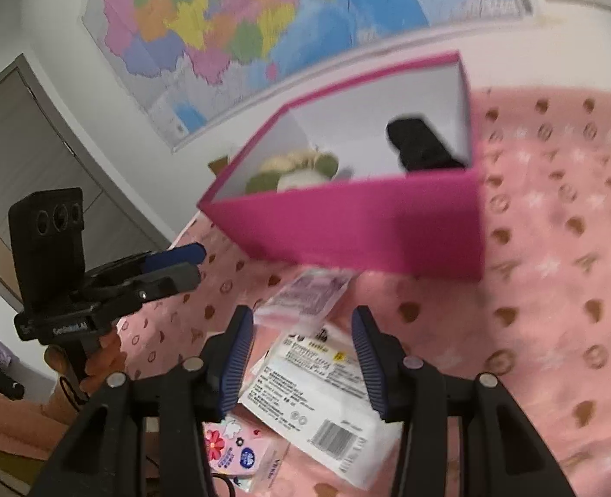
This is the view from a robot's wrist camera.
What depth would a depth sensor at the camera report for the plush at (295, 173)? 30.0 cm.
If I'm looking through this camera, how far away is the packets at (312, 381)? 17.1 cm.
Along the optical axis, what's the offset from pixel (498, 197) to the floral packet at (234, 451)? -5.6 cm.
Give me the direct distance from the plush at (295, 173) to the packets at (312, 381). 22.2 cm.
